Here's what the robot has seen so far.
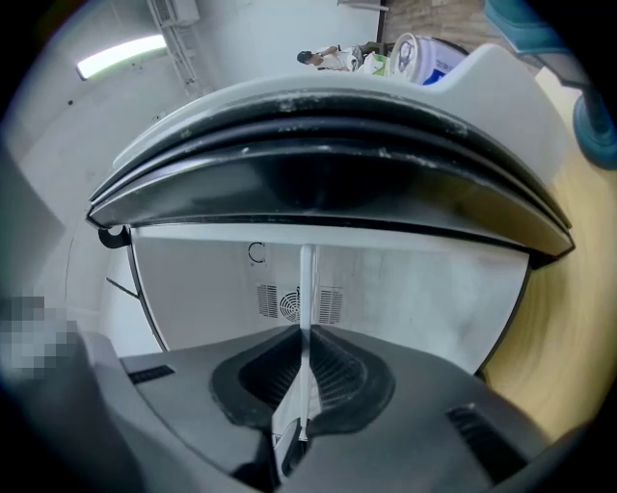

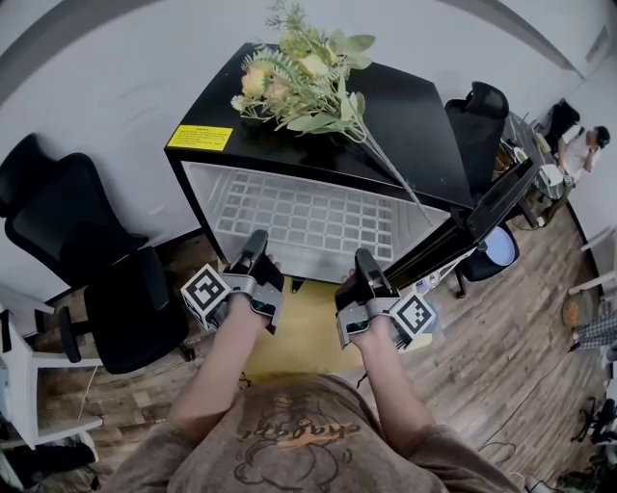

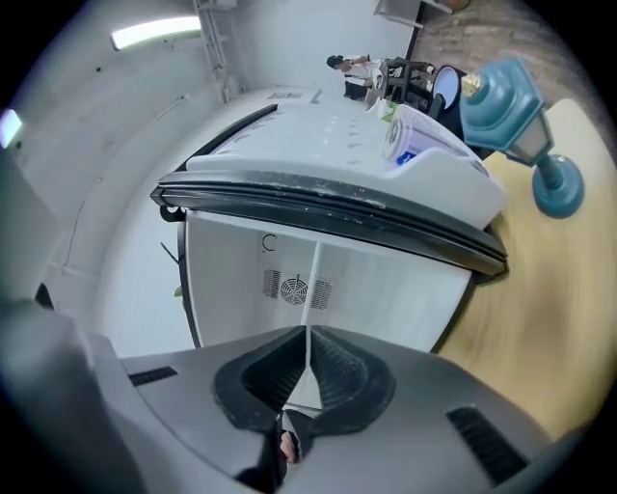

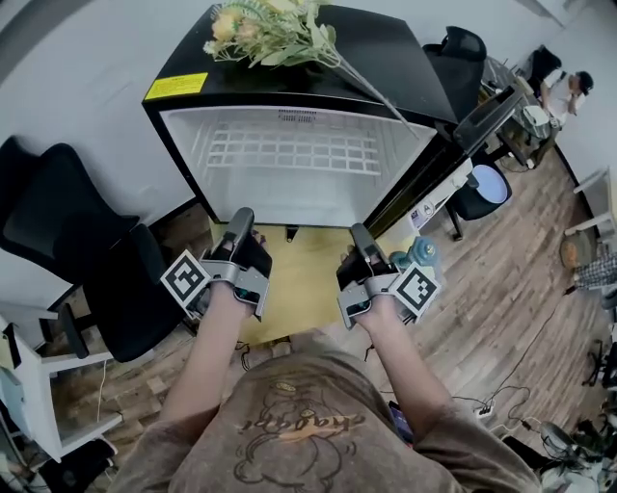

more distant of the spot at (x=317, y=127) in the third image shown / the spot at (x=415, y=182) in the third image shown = The spot at (x=317, y=127) in the third image shown
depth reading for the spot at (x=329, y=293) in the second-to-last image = 0.39m
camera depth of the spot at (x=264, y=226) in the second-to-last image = 0.16m
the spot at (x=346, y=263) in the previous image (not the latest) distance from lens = 0.37m
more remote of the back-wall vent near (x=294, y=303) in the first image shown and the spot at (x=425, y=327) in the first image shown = The back-wall vent near (x=294, y=303) in the first image shown
